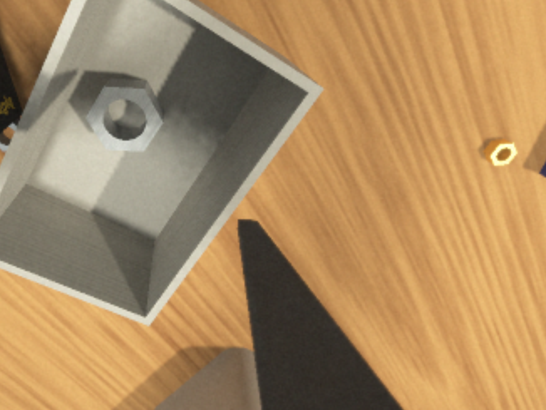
The spot at (x=379, y=138) has a depth from the camera of 23.5cm.
Between the bin located at (x=163, y=193) and the spot at (x=307, y=84), the one lying at greater depth is the bin located at (x=163, y=193).
The bin located at (x=163, y=193) lies at a distance from the nut located at (x=118, y=133) of about 4.7cm.
